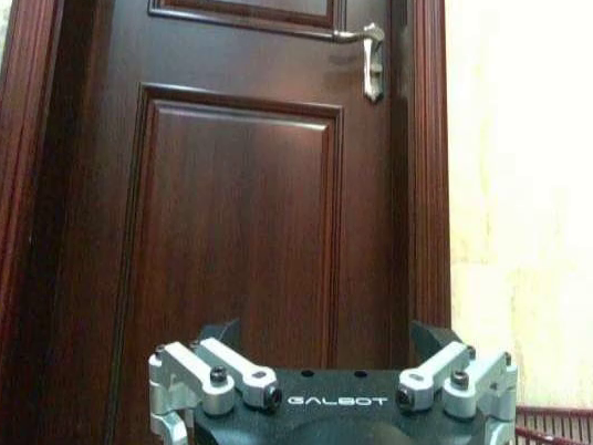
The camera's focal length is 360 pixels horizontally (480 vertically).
true distance the spot at <500, 66> to the spot at <437, 142>: 19.7 cm
Euclidean the spot at <339, 124>–the spot at <570, 205>: 47.4 cm
measured depth of the spot at <22, 260>: 60.9 cm
the spot at <339, 124> observed depth: 78.7 cm
camera depth of the spot at <570, 205>: 68.9 cm
camera range to the spot at <500, 66>: 71.5 cm
